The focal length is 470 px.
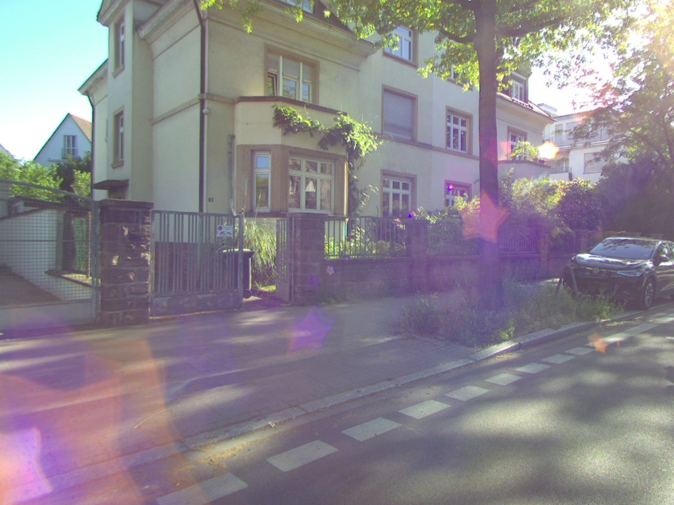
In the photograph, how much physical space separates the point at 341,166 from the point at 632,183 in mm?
19326

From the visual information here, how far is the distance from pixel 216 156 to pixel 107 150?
287 inches

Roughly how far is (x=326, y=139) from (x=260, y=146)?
2047mm

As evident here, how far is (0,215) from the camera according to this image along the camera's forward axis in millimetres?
18602

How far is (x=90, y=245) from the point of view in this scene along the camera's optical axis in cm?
703

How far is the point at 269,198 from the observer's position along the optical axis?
1351cm

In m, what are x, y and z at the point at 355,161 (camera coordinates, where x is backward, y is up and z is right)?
(-16.79, 3.17, 0.69)

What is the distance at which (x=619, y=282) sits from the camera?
338 inches

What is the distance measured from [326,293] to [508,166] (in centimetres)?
1626

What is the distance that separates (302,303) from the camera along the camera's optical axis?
927 cm

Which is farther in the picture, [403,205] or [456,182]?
[456,182]

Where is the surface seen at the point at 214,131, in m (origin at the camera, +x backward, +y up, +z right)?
(-13.36, 3.30, -3.44)

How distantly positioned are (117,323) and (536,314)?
6770 millimetres

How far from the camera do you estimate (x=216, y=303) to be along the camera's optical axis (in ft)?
27.5

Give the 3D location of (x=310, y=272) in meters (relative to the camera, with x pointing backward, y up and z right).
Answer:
(-9.41, -0.39, -0.52)

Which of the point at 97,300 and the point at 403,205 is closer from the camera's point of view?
the point at 97,300

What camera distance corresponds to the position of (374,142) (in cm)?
1717

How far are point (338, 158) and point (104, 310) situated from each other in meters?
9.11

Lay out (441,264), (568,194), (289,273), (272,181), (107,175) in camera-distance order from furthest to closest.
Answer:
(568,194)
(107,175)
(272,181)
(441,264)
(289,273)

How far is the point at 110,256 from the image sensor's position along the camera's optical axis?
278 inches

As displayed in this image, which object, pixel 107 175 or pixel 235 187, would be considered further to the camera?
pixel 107 175

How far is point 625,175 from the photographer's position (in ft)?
87.1

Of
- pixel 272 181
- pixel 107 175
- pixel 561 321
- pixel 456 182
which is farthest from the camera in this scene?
pixel 456 182
